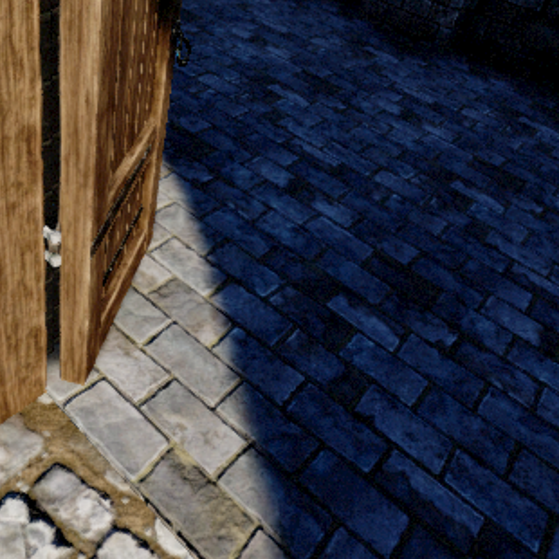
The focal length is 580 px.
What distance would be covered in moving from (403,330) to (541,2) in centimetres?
403

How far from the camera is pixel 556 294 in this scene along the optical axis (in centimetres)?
313

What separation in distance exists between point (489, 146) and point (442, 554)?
302cm

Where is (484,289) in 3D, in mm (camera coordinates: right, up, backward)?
(1030, -26, -3023)

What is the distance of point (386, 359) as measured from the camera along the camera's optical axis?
2.54m

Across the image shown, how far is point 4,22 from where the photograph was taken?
3.59 ft

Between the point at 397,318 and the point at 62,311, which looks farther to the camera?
the point at 397,318

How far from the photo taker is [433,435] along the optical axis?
234 cm

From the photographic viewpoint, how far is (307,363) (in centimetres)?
243

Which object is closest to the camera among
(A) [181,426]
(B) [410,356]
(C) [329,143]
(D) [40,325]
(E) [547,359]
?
(D) [40,325]

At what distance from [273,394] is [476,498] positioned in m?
0.79

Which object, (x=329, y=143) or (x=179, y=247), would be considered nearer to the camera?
(x=179, y=247)

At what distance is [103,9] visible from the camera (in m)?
1.18

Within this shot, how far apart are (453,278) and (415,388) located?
0.79 metres

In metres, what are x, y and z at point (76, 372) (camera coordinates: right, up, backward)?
(-0.71, -0.31, -2.06)

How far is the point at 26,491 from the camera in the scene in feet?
6.13

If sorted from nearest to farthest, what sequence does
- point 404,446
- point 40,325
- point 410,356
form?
point 40,325, point 404,446, point 410,356

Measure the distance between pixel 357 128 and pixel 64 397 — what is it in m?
2.72

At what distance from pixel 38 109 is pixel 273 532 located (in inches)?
57.0

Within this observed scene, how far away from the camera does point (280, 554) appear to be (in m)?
1.91

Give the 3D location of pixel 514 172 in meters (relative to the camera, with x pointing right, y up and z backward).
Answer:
(1.62, 0.77, -4.00)

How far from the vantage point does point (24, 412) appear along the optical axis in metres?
2.03
